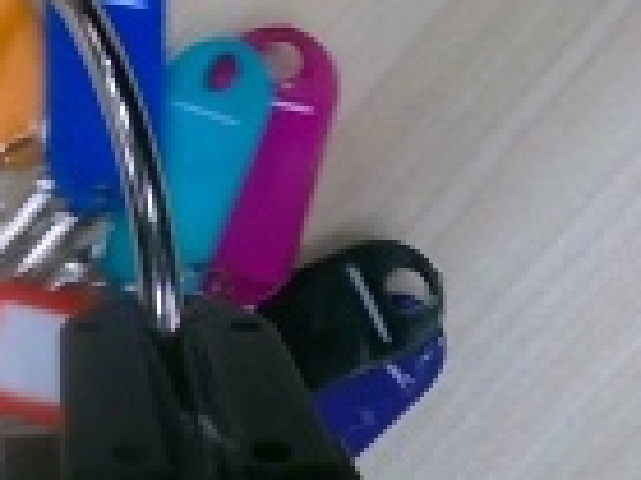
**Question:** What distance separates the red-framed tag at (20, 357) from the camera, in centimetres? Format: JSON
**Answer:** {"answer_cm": 14.5}

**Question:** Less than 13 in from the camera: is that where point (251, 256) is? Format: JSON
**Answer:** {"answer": true}

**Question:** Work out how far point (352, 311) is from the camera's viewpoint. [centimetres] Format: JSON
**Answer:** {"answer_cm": 17.8}

